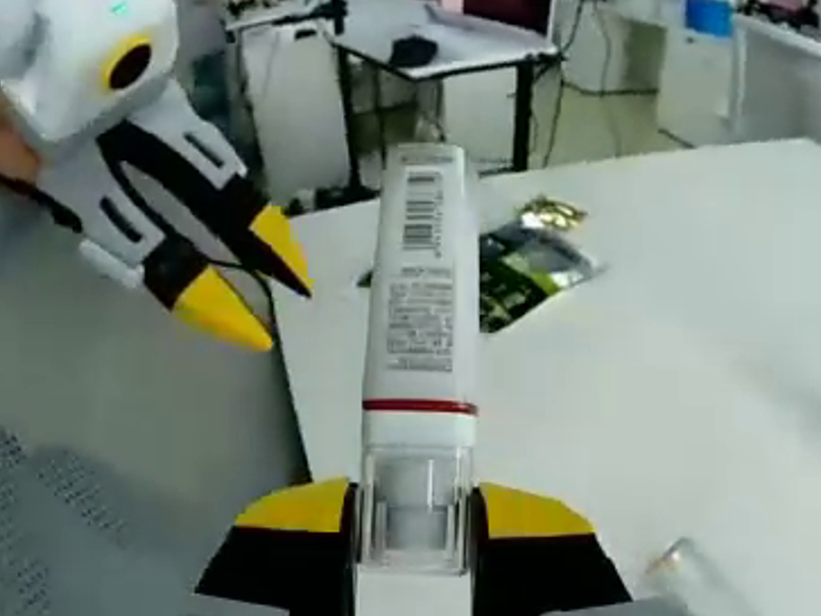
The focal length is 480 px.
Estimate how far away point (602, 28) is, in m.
3.120
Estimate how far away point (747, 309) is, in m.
0.369
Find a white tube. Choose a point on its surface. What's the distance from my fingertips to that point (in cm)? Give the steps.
Where the fingertips would meet: at (450, 463), depth ~ 12.8 cm
White tube: at (417, 474), depth ~ 10.3 cm
Forward = object depth - fingertip depth = 10.3 - 12.8 = -2.5 cm
Right of the fingertips ~ -1.0 cm
Down from the fingertips ~ -0.8 cm
Total distance = sqrt(forward**2 + right**2 + down**2) = sqrt((-2.5)**2 + (-1.0)**2 + (-0.8)**2) = 2.8 cm
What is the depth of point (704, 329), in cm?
35.1
